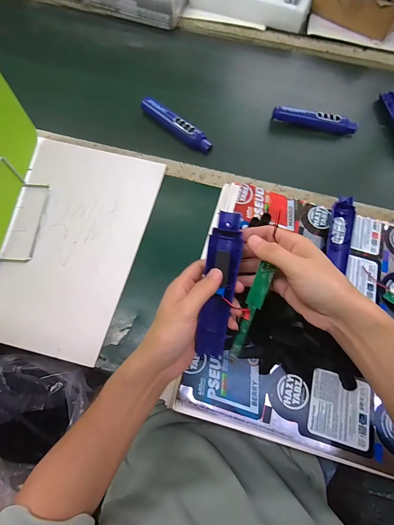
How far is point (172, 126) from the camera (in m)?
0.528
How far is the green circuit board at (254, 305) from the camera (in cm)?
32.2
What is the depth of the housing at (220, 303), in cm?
31.6
